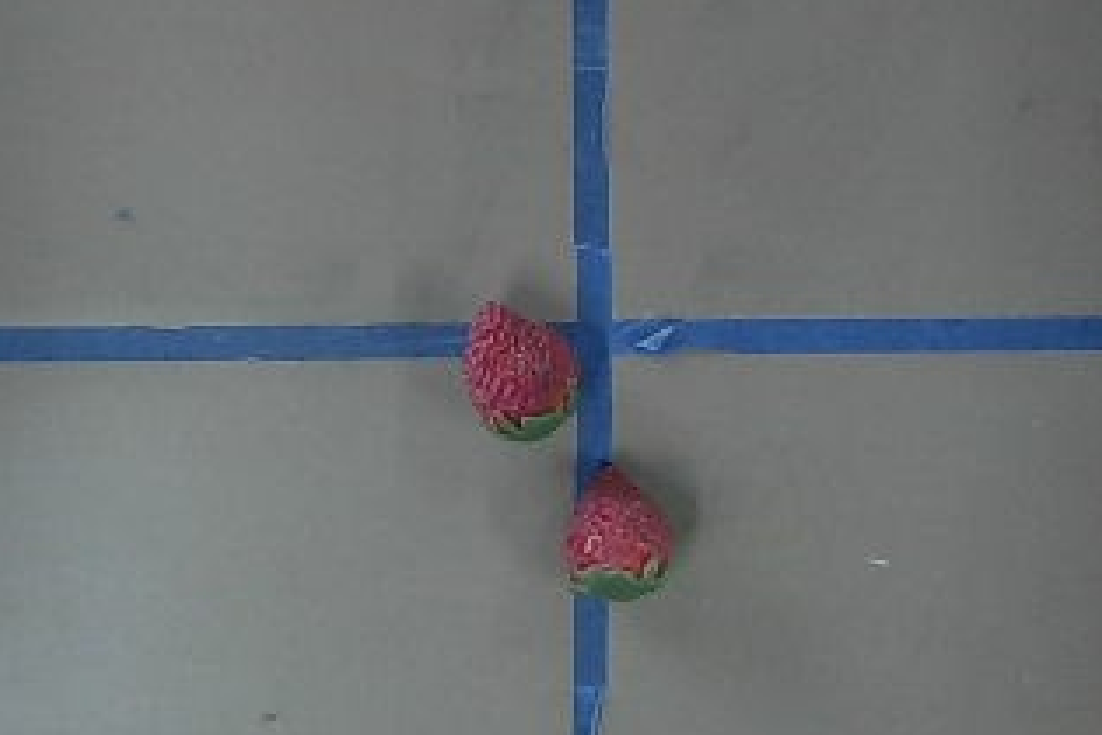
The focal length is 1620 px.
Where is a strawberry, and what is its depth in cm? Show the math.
Pixel: (523, 372)
Edge pixels: (466, 353), (570, 402)
Apparent size = sqrt((570 - 466)^2 + (402 - 353)^2) = 115 px
True size: about 3.1 cm
Distance = focal length * true size / apparent size = 1620 * 3.1 / 115 = 43.7 cm
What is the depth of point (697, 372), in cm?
46.2
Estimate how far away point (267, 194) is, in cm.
45.4
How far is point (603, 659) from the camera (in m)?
0.468
